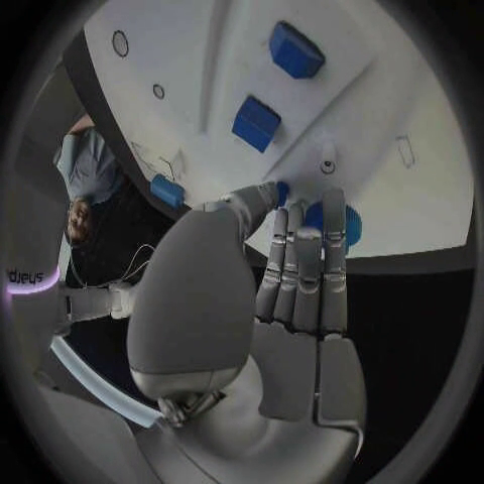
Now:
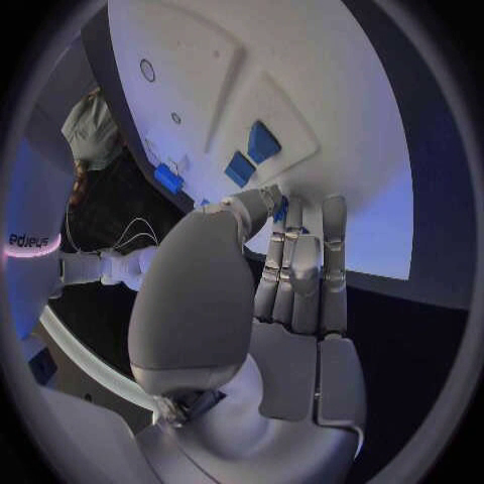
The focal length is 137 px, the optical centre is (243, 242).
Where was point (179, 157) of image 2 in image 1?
[172, 153]
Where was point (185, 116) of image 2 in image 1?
[168, 82]
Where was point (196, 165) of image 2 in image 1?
[194, 160]
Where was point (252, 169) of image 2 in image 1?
[276, 121]
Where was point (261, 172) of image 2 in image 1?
[290, 125]
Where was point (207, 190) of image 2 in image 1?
[210, 192]
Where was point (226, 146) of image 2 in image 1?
[230, 101]
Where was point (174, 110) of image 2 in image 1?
[156, 81]
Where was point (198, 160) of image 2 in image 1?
[195, 151]
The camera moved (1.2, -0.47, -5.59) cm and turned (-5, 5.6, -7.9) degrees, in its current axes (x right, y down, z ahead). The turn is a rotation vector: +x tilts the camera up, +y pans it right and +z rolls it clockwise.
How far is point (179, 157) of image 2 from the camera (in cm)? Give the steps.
In image 1: (172, 153)
Lens distortion: too large to triangulate
Depth ≈ 17.3 cm
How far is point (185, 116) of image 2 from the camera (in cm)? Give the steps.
In image 1: (168, 82)
Lens distortion: too large to triangulate
Depth ≈ 10.4 cm
